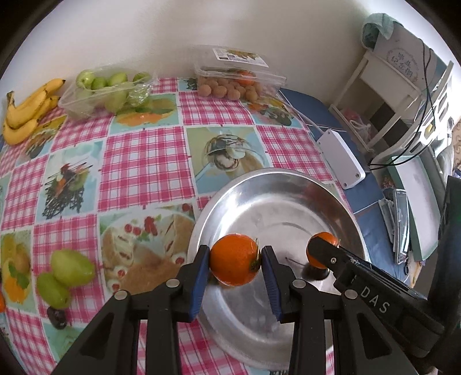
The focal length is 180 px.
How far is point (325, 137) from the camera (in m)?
0.30
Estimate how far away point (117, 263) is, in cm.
14.7
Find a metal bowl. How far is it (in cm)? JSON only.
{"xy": [279, 207], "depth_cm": 22.3}
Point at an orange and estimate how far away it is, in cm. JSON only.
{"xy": [234, 257], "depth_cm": 10.2}
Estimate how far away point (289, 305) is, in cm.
6.4
